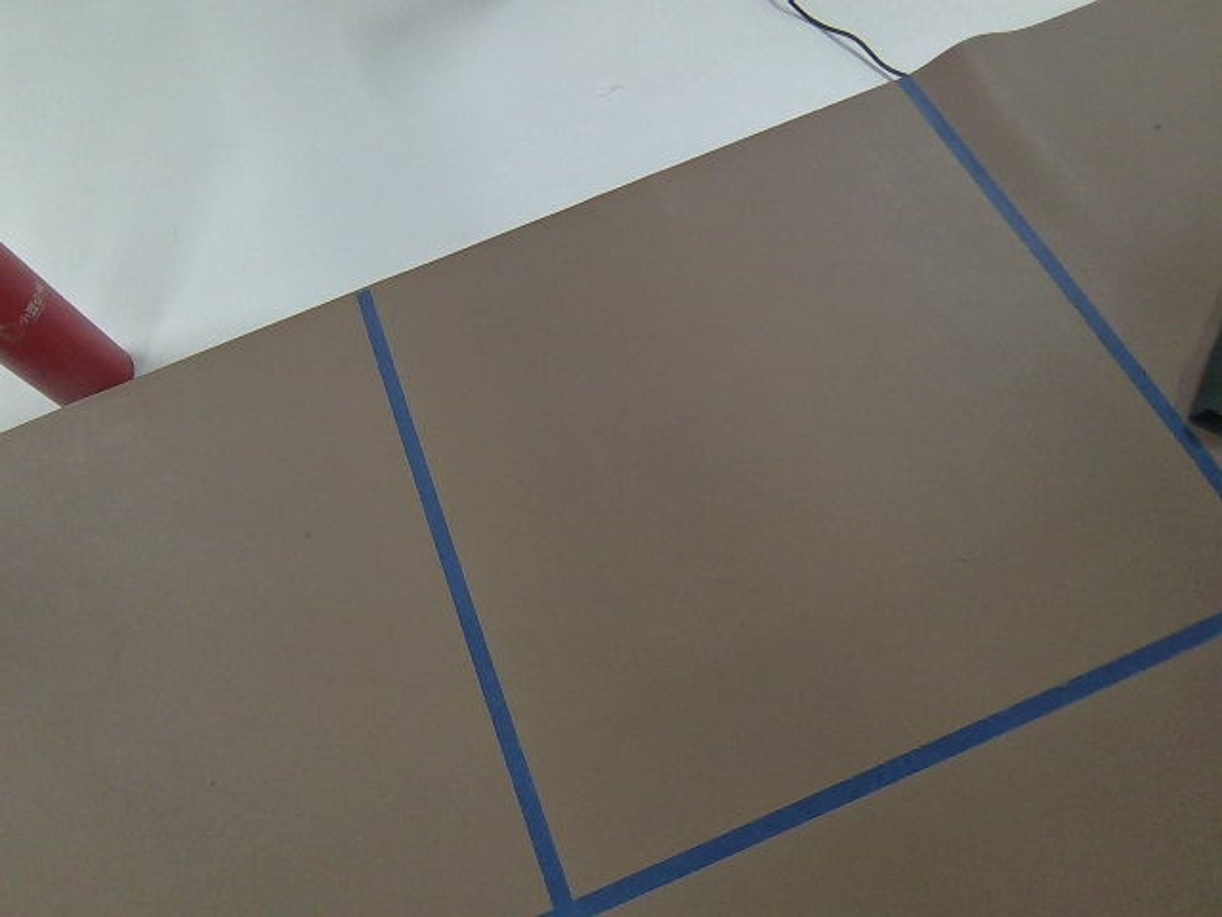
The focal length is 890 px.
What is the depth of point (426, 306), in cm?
58.4
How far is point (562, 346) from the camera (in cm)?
55.9
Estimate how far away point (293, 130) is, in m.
0.796
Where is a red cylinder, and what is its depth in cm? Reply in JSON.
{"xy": [52, 344], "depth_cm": 62.8}
